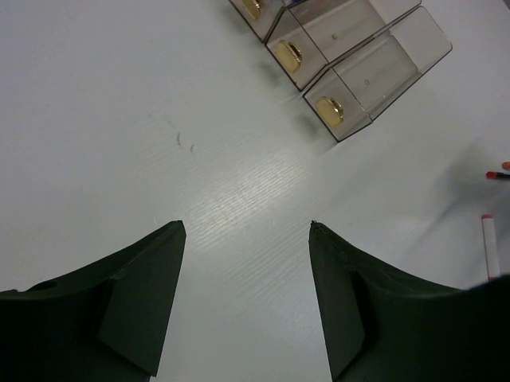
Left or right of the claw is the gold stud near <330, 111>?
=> I'm going with right.
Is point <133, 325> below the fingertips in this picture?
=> Yes.
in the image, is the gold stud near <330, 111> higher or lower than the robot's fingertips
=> In the image, the gold stud near <330, 111> appears higher than the robot's fingertips.
